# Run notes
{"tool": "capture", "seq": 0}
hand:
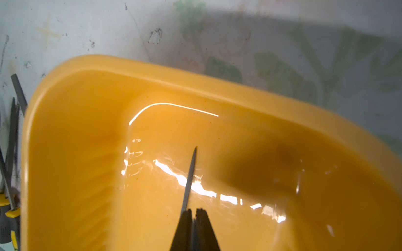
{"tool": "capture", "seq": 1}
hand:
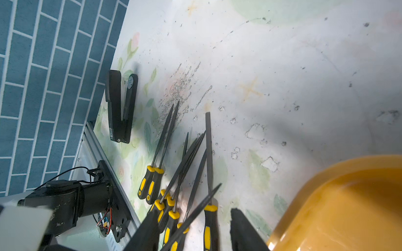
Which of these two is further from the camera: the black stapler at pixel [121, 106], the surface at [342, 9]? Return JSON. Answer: {"value": "black stapler at pixel [121, 106]"}
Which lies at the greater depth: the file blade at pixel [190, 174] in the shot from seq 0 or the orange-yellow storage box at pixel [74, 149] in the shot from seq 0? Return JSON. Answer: {"value": "file blade"}
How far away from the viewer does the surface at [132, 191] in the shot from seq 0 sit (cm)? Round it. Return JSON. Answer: {"value_cm": 14}
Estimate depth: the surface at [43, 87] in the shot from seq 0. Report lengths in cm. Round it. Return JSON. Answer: {"value_cm": 7}
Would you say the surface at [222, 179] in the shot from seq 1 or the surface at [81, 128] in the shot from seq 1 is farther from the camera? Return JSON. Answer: {"value": "surface at [81, 128] in the shot from seq 1"}
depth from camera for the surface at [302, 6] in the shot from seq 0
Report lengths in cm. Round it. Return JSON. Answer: {"value_cm": 10}
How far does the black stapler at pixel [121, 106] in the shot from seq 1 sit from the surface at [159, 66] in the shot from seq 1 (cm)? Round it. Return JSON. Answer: {"value_cm": 12}
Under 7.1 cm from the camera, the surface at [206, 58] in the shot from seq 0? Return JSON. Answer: {"value": false}
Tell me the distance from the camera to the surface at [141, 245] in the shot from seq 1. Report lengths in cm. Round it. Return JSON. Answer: {"value_cm": 7}
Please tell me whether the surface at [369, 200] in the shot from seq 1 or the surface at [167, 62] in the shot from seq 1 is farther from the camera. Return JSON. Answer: {"value": "surface at [167, 62] in the shot from seq 1"}
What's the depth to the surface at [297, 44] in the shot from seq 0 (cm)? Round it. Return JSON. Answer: {"value_cm": 10}
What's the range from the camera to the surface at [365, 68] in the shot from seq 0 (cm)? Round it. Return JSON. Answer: {"value_cm": 10}
